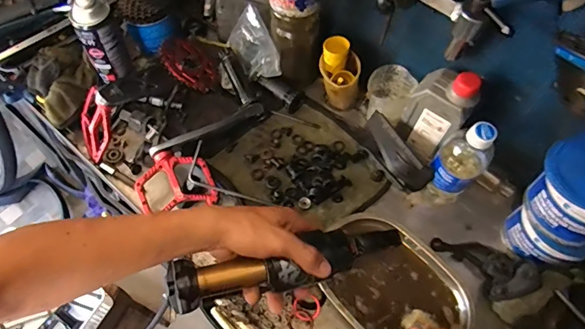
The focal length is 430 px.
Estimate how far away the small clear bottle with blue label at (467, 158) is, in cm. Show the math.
Endpoints: (427, 190), (496, 128)
Physical size ≈ 13.2 cm
Size in pixels = √((496 - 427)² + (190 - 128)²) = 93 px
Distance from the camera = focal length · physical size / size in pixels = 430 · 13.2 / 93 = 61.0 cm
